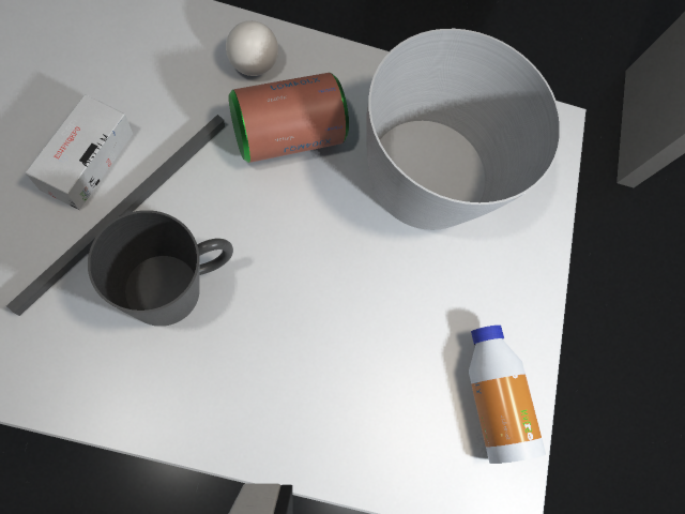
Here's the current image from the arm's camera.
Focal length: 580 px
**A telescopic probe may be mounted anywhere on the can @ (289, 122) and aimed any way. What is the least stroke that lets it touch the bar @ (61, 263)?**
roughly 0.008m

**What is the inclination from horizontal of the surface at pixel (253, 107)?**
roughly 5 deg

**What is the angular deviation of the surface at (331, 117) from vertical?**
roughly 48 deg

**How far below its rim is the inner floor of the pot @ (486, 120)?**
roughly 0.124m

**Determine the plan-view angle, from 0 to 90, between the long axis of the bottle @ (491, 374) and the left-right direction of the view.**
roughly 80 deg

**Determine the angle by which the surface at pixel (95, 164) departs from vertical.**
roughly 1 deg

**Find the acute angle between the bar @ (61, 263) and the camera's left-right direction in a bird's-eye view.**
roughly 51 deg

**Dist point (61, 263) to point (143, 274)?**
roughly 0.075m

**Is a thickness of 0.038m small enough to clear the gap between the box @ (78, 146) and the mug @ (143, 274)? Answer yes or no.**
yes

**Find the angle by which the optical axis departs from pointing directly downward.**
roughly 20 deg

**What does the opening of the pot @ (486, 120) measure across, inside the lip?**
roughly 0.177m

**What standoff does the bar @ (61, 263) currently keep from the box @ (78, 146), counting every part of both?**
roughly 0.029m

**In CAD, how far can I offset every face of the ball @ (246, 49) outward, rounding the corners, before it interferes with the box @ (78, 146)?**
roughly 0.127m

